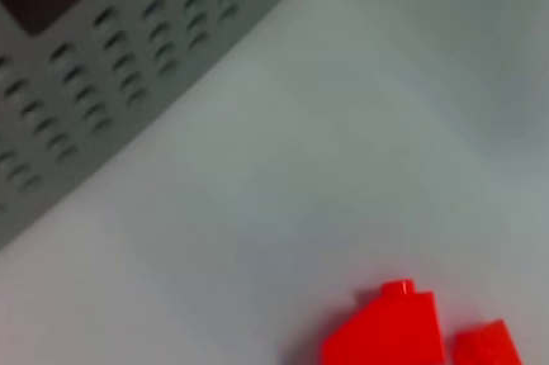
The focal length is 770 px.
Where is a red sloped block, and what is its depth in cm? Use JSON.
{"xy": [392, 337], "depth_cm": 20.1}
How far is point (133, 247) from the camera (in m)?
0.21
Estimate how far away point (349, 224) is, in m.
0.22
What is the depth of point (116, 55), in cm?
15.6
